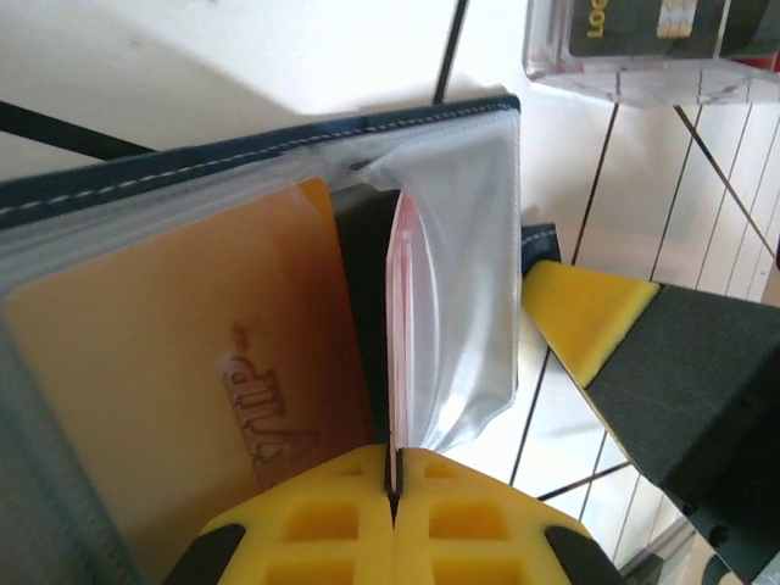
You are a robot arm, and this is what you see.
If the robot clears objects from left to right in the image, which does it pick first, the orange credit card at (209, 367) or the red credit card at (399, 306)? The orange credit card.
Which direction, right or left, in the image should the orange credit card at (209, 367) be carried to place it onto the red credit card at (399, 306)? Right.
